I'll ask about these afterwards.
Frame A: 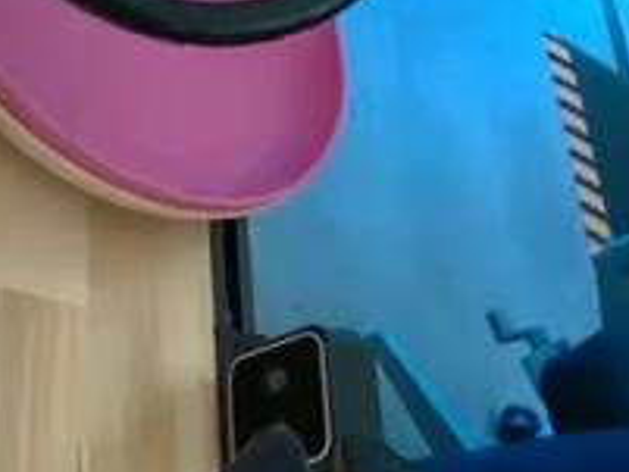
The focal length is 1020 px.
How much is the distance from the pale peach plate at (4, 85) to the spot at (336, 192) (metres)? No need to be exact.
1.1 metres
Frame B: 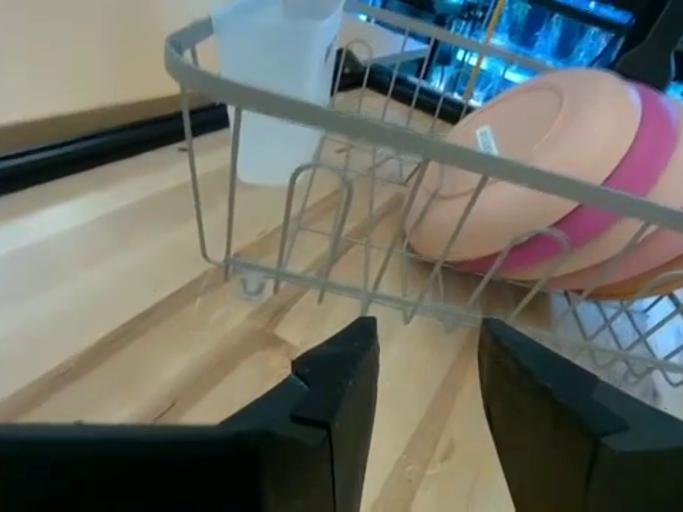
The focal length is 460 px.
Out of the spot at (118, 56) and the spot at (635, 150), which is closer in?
The spot at (635, 150)
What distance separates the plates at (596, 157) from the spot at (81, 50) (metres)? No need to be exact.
0.6 metres
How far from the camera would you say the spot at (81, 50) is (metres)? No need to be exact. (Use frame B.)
0.6 metres
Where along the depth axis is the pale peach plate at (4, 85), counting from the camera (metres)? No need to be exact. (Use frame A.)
0.3 metres
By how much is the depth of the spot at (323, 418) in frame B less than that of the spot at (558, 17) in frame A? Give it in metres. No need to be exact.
2.2 metres
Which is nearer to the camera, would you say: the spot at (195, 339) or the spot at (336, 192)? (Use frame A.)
The spot at (195, 339)
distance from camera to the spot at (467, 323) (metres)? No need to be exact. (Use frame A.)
1.5 metres
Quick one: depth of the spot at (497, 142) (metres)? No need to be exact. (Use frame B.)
0.3 metres
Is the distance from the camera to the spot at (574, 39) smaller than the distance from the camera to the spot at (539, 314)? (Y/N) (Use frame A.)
N
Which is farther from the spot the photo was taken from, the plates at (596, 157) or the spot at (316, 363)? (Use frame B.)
The plates at (596, 157)
